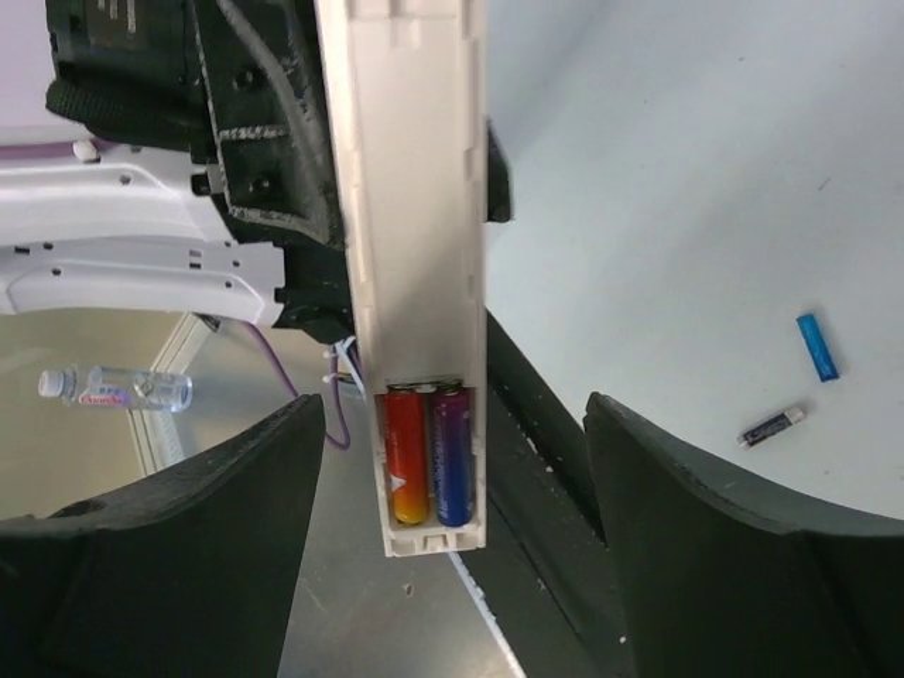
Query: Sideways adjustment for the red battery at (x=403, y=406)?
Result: About 0.012 metres left, I think.
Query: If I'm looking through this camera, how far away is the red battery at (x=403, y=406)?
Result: Somewhere near 0.137 metres.
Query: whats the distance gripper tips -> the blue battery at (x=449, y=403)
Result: It measures 0.012 metres.
